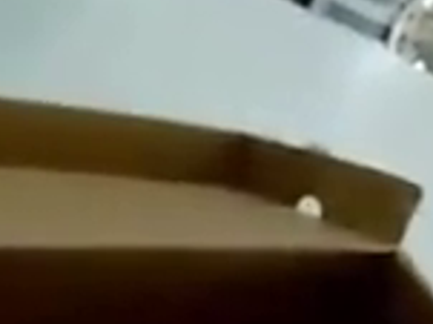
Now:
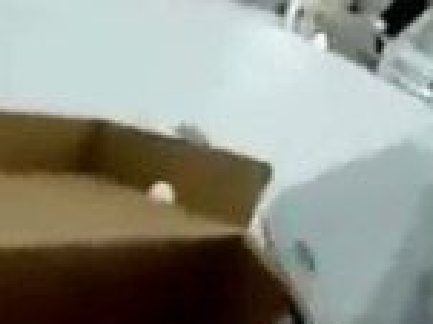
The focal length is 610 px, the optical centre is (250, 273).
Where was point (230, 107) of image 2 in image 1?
[346, 128]
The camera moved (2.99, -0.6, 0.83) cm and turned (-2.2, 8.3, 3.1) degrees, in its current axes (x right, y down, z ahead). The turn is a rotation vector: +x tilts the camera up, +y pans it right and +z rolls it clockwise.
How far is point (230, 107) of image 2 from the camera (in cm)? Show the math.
Match in image 1: (346, 128)
Lens distortion: too large to triangulate
Depth ≈ 66.1 cm
